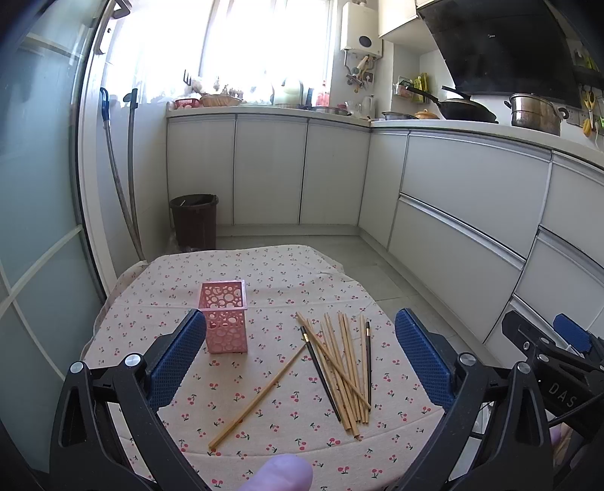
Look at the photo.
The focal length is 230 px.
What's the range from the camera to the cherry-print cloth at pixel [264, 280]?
Looks like 54.4 cm.
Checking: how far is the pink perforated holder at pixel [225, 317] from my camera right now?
That's 31.1 cm.
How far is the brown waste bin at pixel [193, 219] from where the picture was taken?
It's 100.5 cm away.
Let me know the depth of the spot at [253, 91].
Depth: 151.0 cm.
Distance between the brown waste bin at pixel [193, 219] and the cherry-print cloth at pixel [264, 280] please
Approximately 65.6 cm.
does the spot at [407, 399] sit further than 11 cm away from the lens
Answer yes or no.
yes
